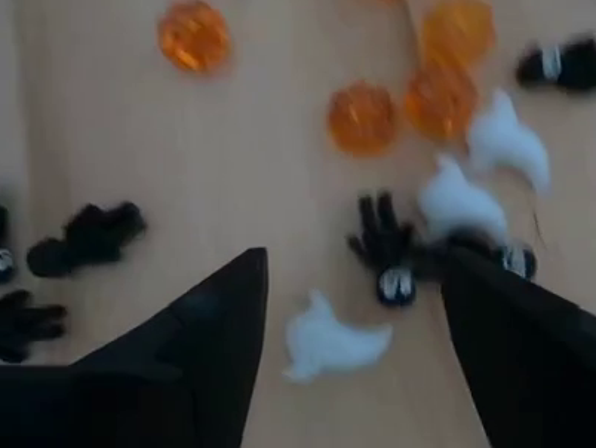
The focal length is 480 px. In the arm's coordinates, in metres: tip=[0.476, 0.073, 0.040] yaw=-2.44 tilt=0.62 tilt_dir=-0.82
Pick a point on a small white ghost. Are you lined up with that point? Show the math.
Small white ghost: pixel (332, 346)
Going straight down, the gripper lands at: (346, 277)
Error right in the picture ~ -0.005 m
Error up in the picture ~ -0.020 m
Picture right, in the arm's axes = (cos(yaw), sin(yaw)) = (cos(-2.44), sin(-2.44)) = (-0.764, -0.645)
Picture up, in the arm's axes = (-sin(yaw), cos(yaw)) = (0.645, -0.764)
Move = error right * picture right + error up * picture up = -0.005 * (-0.764, -0.645) + (-0.020) * (0.645, -0.764) = (-0.009, 0.019) m
Target = tip + move = (0.476, 0.073) + (-0.009, 0.019) = (0.467, 0.092) m
Distance to move = sqrt((-0.009)**2 + 0.019**2) = 0.021 m
Lined up (within 0.02 m)? 0.021 >= 0.02, so no
